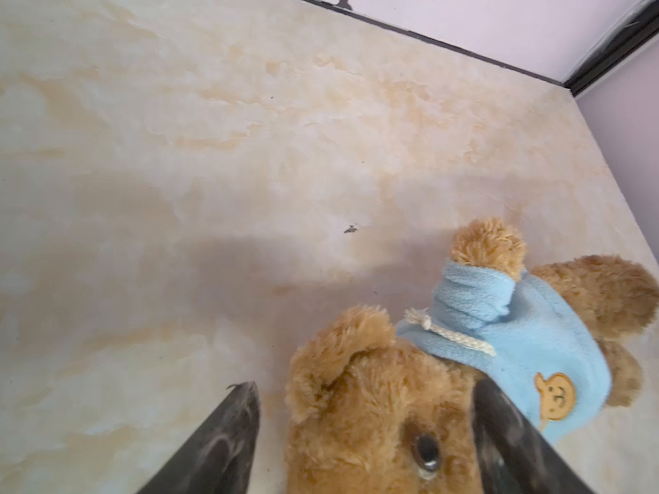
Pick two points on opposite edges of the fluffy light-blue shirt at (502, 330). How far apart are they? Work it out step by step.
True size ≈ 14.0 cm
Edges: (438, 285), (604, 401)
Apparent size = √((604 - 438)² + (401 - 285)²) = 203 px
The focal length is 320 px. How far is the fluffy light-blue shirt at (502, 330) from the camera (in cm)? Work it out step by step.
Distance from the camera = focal length × true size / apparent size = 320 × 14.0 / 203 = 22.1 cm
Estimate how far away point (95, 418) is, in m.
0.18
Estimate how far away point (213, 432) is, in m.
0.07
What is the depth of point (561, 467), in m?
0.06
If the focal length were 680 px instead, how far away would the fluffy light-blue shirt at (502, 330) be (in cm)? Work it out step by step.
Distance from the camera = focal length × true size / apparent size = 680 × 14.0 / 203 = 46.9 cm
